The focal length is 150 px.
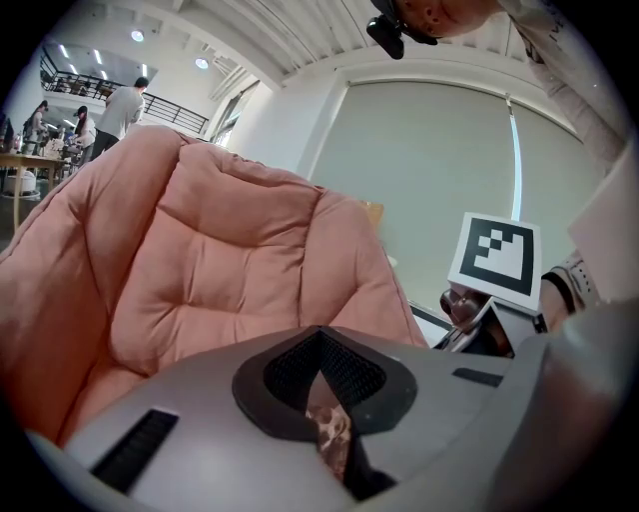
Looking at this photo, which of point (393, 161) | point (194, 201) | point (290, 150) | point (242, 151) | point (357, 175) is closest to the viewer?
point (194, 201)

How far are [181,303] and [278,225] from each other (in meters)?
0.245

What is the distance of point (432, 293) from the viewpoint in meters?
0.857

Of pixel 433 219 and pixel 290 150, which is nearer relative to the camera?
pixel 433 219

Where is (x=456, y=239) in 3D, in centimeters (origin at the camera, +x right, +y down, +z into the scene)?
(92.0, -9.7, 77.9)

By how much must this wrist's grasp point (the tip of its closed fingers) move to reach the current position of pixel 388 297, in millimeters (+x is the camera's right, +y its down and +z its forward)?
(115, 21, 129)

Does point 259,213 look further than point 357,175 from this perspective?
No

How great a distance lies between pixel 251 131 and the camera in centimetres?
184.9

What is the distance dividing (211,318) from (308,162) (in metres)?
1.503

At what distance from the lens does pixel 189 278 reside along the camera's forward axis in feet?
0.721

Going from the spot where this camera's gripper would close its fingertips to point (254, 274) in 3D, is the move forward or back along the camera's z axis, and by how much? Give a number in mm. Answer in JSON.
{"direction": "forward", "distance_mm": 169}

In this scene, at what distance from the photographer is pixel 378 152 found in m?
1.073

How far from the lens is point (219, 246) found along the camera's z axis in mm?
271

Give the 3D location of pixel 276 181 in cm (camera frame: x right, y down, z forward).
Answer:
(-9.3, -16.5, 31.7)

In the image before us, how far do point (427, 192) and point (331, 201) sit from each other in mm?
938

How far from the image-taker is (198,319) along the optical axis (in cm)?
21.2

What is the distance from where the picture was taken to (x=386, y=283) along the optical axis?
25.5 centimetres

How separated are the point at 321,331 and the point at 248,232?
0.266m

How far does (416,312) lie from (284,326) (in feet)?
3.623

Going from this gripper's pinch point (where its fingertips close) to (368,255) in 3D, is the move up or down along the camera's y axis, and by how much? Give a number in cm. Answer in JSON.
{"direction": "up", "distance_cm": 5.1}

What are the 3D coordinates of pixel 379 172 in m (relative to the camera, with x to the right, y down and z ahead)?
(0.505, -0.656, 1.071)

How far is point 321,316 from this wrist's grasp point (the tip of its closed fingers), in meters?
0.170

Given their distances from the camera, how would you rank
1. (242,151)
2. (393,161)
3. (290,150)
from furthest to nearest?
1. (242,151)
2. (290,150)
3. (393,161)

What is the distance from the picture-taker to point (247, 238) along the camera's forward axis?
29.9 cm

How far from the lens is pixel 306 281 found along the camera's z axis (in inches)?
11.90

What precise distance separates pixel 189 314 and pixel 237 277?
112mm
